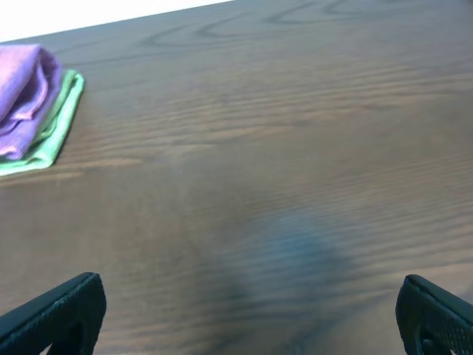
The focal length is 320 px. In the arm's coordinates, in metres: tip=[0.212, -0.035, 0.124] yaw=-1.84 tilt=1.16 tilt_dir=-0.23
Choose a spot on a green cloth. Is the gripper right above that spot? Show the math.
Green cloth: pixel (38, 159)
Going straight down, the gripper lands: below the image
Offset right in the image: about -0.224 m
Offset up in the image: about 0.188 m
Image right, in the arm's axes = (cos(yaw), sin(yaw)) = (cos(-1.84), sin(-1.84)) = (-0.266, -0.964)
Image up, in the arm's axes = (-sin(yaw), cos(yaw)) = (0.964, -0.266)
Move = offset right * image right + offset up * image up = -0.224 * (-0.266, -0.964) + 0.188 * (0.964, -0.266) = (0.241, 0.166) m
Target = tip + move = (0.212, -0.035) + (0.241, 0.166) = (0.453, 0.131) m
Length of the move = sqrt(0.241^2 + 0.166^2) = 0.293 m
Lined up (within 0.02 m)? 0.293 >= 0.02, so no
